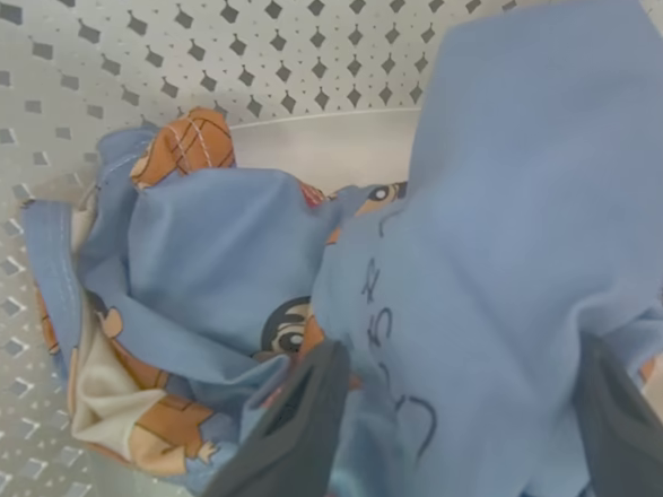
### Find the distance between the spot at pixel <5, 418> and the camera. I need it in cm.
16.2 centimeters.

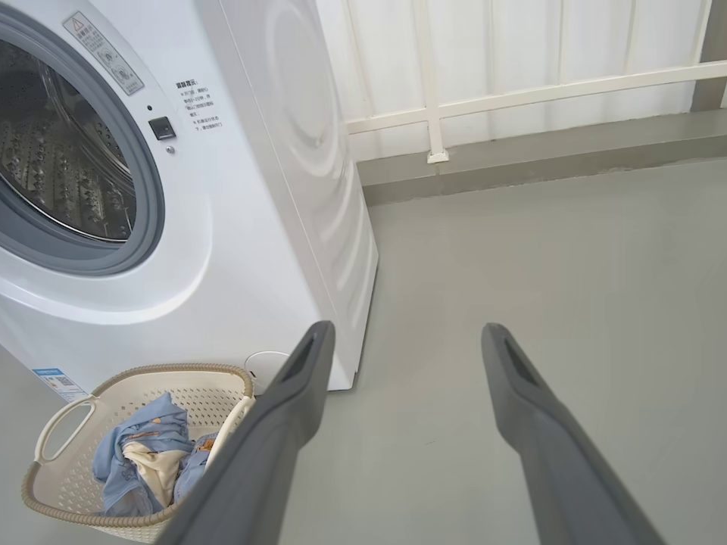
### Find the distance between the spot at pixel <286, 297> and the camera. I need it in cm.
50.4 centimeters.

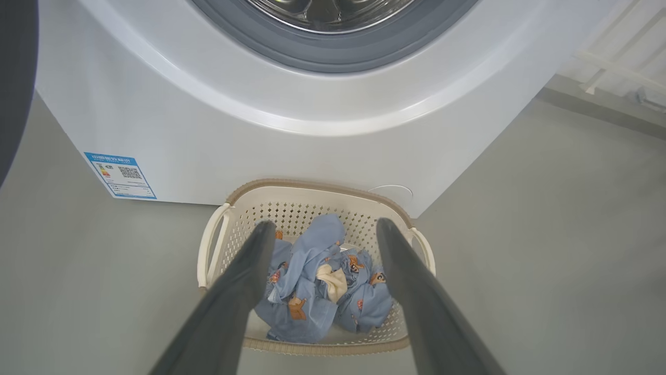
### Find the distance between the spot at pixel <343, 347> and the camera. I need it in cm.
27.8 centimeters.

